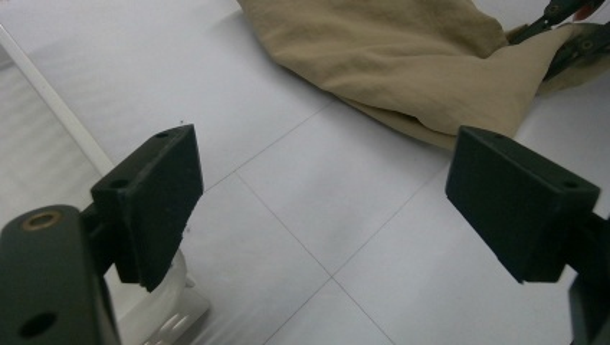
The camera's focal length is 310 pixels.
Find the real distance, not the image one, between pixel (439, 43) and pixel (133, 28). Roughly is fine.
about 10 in
Distance of pixel (184, 98) from the lens? Roughly is fine.
about 9 in
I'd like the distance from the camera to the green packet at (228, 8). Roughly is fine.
not visible
Find the cloth and give the pixel.
(403, 65)
